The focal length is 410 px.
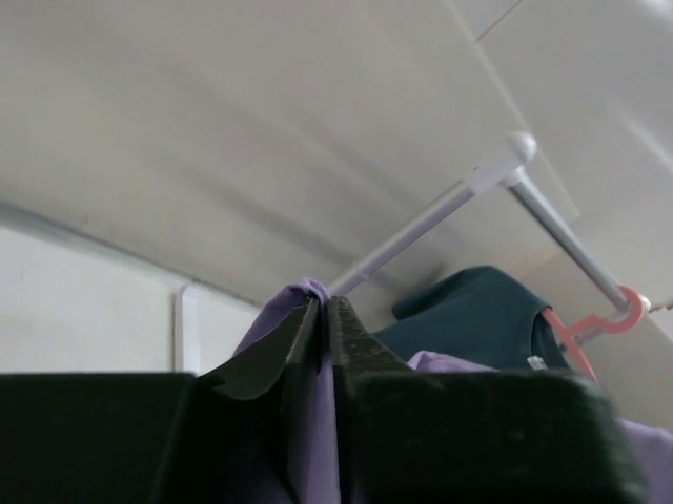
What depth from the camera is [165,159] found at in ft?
1.81

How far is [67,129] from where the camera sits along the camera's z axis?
49.2 cm

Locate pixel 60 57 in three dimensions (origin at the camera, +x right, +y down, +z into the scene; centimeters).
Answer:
(-30.0, -21.6, 43.7)

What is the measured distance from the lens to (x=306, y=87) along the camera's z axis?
1.744ft

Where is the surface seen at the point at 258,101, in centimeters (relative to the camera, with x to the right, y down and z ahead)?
(-10.5, -20.2, 52.8)

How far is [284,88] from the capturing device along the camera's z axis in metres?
0.53

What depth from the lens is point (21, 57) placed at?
1.410 ft

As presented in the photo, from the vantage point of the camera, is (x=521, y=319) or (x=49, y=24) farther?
(x=521, y=319)

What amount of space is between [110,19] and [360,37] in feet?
0.91

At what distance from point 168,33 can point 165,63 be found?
0.111 ft

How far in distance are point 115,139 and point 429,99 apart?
0.43 m

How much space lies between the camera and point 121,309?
0.56 meters

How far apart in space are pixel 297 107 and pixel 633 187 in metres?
0.80

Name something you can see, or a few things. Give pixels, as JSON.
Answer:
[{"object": "purple cloth", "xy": [322, 431]}]

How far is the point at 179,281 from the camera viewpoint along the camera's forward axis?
0.67 metres

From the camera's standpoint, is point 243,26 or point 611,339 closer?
point 243,26

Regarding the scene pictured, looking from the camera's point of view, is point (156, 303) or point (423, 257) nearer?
point (156, 303)

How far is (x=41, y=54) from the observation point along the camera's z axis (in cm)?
43.2
